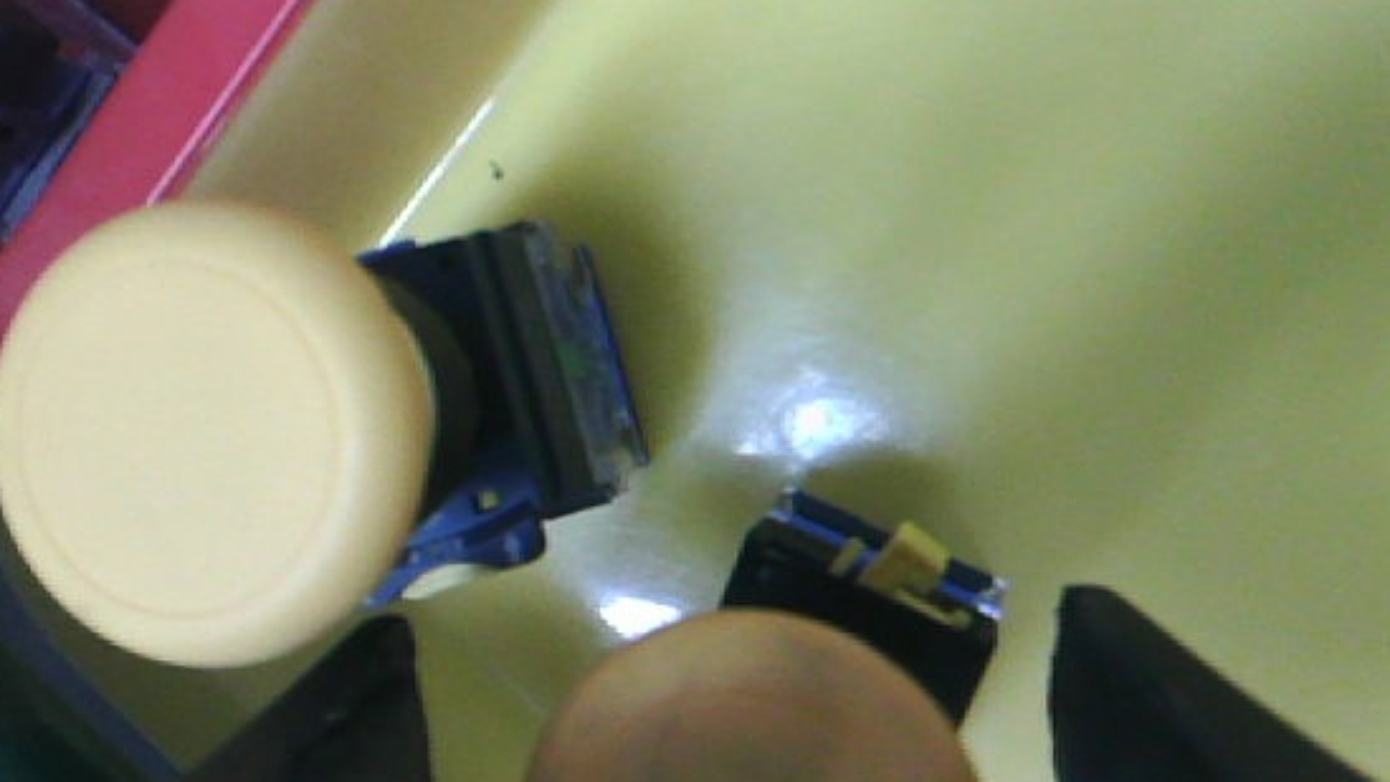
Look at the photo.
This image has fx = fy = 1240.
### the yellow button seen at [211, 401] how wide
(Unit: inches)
Approximately 1.5 inches

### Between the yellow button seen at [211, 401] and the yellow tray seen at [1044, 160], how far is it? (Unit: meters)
Approximately 0.109 meters

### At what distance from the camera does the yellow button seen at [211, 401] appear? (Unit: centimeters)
Approximately 10.2 centimeters

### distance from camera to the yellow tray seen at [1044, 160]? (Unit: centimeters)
Approximately 16.5 centimeters

